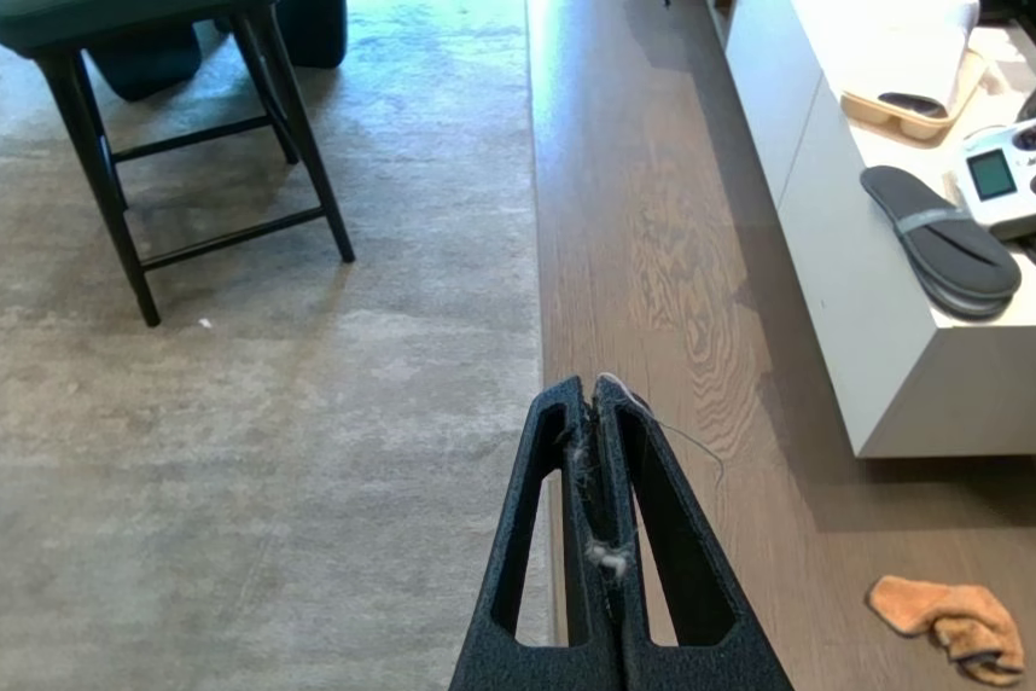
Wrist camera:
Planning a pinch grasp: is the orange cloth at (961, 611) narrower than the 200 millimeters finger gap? yes
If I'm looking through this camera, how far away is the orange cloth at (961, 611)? about 113.6 centimeters
